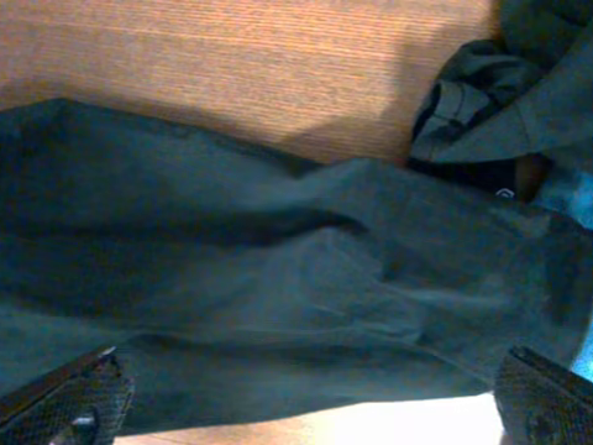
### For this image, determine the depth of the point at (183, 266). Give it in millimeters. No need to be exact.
324 millimetres from the camera.

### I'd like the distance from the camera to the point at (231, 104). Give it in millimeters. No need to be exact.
Maybe 315 millimetres.

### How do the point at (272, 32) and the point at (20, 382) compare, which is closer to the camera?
The point at (272, 32) is nearer.

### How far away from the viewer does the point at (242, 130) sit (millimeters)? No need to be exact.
Looks like 316 millimetres.

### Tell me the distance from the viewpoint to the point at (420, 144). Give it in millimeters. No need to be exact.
Roughly 267 millimetres.

